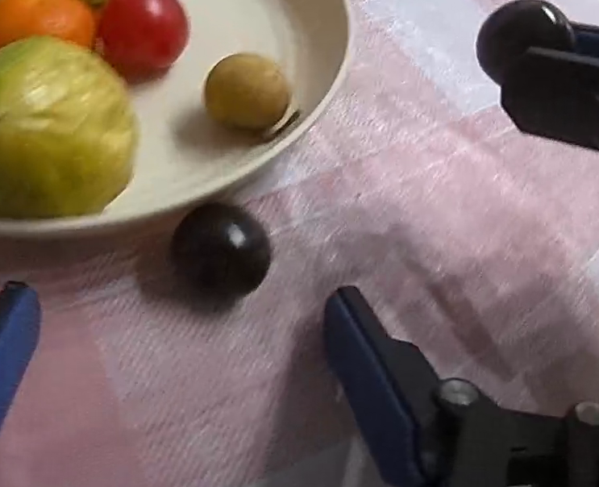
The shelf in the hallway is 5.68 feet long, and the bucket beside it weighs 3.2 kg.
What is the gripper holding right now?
Nothing
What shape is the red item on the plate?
Round
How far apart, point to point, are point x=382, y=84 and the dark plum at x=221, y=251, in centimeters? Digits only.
11.4
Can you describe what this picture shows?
A robot gripper is over a pink and white checked cloth, near a dark round object and a pale plate holding several colourful fruits or vegetables.
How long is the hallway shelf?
The hallway shelf is 5.68 feet long.
